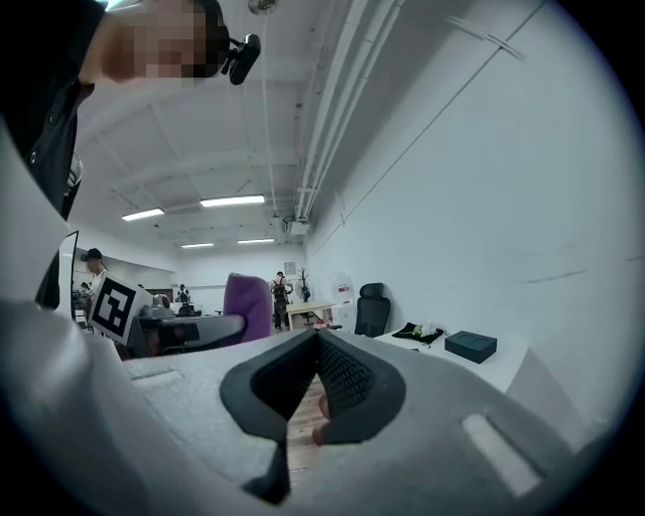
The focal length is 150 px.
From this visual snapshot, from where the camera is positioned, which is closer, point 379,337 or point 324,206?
point 379,337

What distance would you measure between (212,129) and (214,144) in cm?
31.2

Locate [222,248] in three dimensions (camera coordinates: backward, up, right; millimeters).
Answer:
(-5251, 183, -3658)

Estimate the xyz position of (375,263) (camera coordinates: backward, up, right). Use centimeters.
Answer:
(-164.3, -11.6, 64.6)

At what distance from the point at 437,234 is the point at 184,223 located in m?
5.950

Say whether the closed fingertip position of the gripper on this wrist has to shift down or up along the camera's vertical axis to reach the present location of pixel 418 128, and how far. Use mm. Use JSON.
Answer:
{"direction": "up", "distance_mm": 981}

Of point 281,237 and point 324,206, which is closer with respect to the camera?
point 324,206

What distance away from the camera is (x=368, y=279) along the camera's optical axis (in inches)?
71.73

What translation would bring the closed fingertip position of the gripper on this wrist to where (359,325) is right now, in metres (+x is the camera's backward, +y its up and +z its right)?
(-1.550, -0.793, 0.493)

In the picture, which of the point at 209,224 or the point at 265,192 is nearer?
the point at 265,192

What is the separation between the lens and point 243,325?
7.23 inches

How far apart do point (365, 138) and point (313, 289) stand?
432.3 centimetres

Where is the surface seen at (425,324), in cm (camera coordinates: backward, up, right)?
(-83.9, -47.6, 72.3)

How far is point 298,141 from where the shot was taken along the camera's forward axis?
94.75 inches

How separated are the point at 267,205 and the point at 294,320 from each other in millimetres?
3719

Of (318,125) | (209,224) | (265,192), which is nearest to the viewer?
(318,125)

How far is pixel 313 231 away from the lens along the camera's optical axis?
4476 millimetres

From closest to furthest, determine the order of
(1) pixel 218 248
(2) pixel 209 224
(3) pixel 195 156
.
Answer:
(3) pixel 195 156
(2) pixel 209 224
(1) pixel 218 248

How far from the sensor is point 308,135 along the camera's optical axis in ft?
6.954

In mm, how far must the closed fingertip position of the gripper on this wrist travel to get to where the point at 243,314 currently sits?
131

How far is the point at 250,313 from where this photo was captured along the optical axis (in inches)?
7.56

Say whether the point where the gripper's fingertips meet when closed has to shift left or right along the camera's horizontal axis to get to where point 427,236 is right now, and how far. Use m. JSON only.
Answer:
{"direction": "right", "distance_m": 0.789}

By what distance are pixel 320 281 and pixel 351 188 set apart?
2.669m

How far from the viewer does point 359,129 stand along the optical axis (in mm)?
1588

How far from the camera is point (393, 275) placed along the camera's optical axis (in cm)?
134.4

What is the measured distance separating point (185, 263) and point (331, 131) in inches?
256.17

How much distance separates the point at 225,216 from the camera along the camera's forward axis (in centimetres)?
408.9
